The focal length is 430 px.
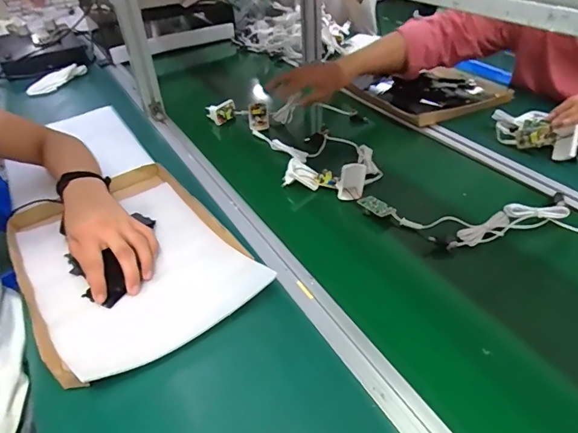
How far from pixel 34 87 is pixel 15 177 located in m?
0.54

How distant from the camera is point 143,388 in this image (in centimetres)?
47.1

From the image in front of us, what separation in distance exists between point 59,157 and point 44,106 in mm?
475

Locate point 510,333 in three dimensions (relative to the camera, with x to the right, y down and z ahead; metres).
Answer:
(0.323, 0.170, 0.622)

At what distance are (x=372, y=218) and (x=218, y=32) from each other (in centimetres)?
110.2

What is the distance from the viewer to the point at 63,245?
0.62 m

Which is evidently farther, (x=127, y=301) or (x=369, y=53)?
(x=369, y=53)

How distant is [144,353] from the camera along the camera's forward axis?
18.08 inches

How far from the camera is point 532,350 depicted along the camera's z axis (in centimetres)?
60.6

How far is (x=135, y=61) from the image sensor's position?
0.96m

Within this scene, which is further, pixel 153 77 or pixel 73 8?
pixel 73 8

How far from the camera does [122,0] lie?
843 millimetres

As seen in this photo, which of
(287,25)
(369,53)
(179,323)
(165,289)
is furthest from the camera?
(287,25)

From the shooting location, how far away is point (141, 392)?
47.1 cm

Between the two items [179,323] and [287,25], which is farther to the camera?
[287,25]

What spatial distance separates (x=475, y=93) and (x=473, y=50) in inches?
4.03

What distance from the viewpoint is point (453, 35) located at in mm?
950

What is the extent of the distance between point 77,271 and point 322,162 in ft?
1.51

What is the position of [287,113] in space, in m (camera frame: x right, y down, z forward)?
(-0.003, -0.223, 0.924)

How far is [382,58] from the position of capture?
926 mm

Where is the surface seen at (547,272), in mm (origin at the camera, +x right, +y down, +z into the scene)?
(364, 79, 601)

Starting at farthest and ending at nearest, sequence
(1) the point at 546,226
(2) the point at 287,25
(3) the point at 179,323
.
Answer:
(2) the point at 287,25, (1) the point at 546,226, (3) the point at 179,323

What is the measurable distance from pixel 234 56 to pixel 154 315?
127.0 cm
